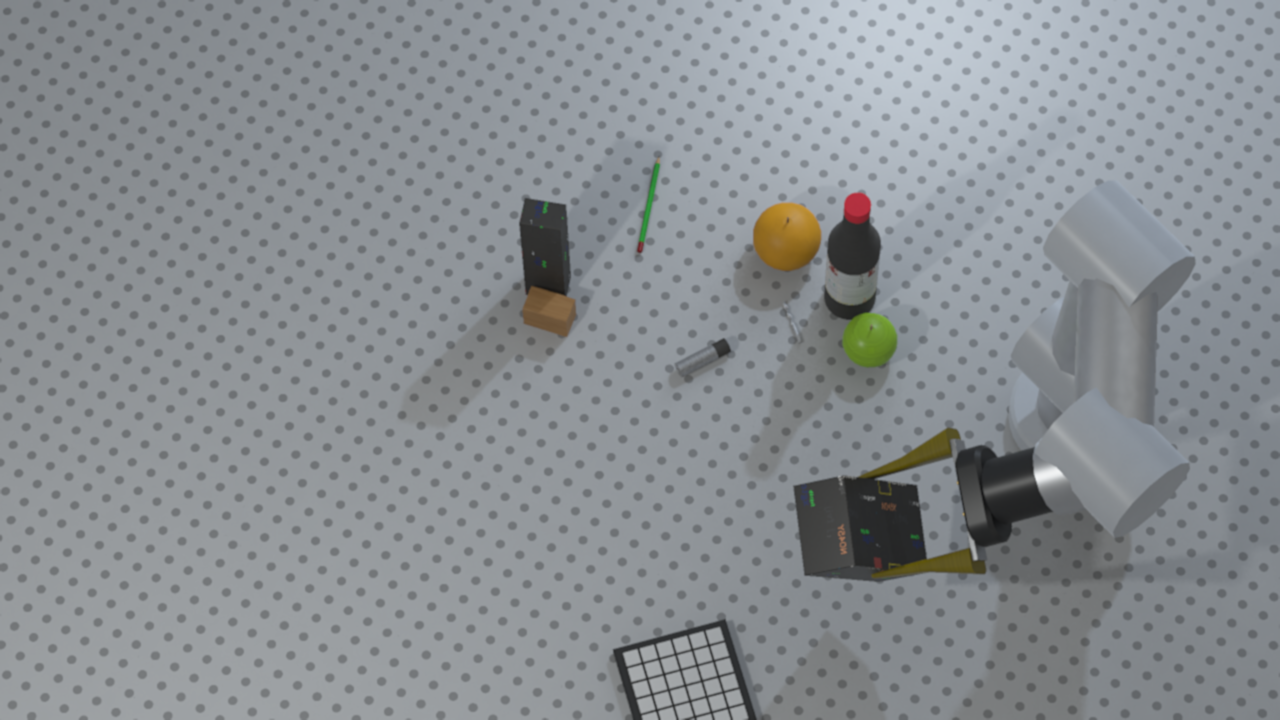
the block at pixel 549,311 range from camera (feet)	14
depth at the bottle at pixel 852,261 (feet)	14
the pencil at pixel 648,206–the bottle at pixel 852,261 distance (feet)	1
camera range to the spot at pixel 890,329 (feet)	14
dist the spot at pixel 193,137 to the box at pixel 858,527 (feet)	3
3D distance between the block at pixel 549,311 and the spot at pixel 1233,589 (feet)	3
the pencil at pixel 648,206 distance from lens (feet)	15
